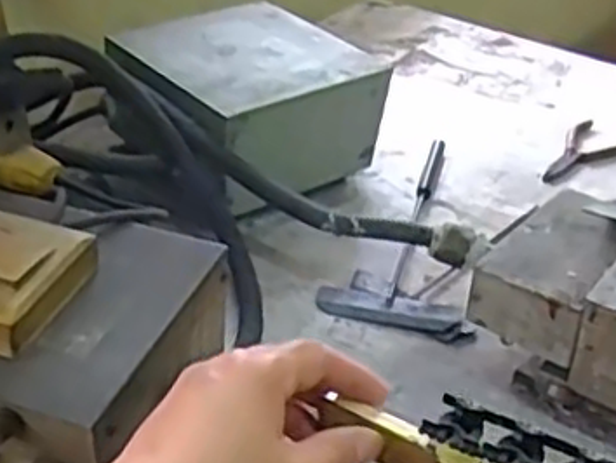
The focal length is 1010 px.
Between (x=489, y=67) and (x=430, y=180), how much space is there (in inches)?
10.28

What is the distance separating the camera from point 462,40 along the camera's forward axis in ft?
3.616

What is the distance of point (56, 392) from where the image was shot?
0.480m

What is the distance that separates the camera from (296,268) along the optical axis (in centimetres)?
73.3

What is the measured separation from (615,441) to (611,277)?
0.106 meters

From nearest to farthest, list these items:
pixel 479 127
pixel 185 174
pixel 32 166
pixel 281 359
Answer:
pixel 281 359
pixel 32 166
pixel 185 174
pixel 479 127

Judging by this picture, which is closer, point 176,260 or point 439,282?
point 176,260

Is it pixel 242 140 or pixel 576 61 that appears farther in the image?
pixel 576 61

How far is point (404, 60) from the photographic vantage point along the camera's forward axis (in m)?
1.062

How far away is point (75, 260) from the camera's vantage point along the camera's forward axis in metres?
0.531

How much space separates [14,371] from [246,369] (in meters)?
0.180

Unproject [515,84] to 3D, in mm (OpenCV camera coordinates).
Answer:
(208, -147, 1019)

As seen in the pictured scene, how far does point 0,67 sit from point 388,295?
303 mm

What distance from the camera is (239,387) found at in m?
0.350

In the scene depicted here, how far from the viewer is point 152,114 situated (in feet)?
2.412

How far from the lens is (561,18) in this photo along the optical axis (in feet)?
6.393

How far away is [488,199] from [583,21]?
1342 millimetres

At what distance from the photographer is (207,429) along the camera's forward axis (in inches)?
13.18

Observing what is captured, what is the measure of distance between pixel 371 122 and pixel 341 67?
0.166ft

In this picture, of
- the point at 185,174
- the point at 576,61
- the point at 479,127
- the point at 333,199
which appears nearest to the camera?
the point at 185,174

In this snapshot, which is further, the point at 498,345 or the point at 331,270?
the point at 331,270

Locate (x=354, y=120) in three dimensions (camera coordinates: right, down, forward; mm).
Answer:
(36, -87, 801)

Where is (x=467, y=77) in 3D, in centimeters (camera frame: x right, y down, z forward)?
(16.2, -15.7, 103.5)
